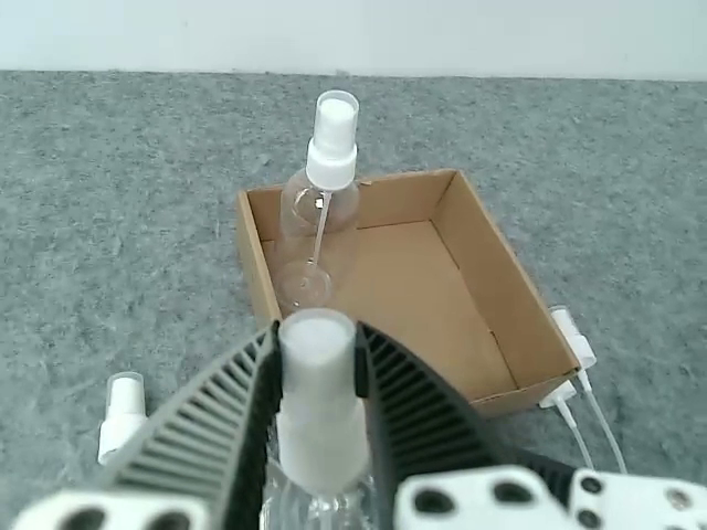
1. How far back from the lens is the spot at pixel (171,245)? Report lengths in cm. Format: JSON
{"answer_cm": 41.8}
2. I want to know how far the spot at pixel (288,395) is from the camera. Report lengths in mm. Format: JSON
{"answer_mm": 131}
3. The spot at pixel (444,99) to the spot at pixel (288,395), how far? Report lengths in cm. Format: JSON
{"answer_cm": 50.7}
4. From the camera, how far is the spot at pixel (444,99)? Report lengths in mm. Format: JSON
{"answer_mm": 568}
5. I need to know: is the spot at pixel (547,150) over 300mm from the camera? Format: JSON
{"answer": true}
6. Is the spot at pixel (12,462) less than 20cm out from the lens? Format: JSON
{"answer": false}
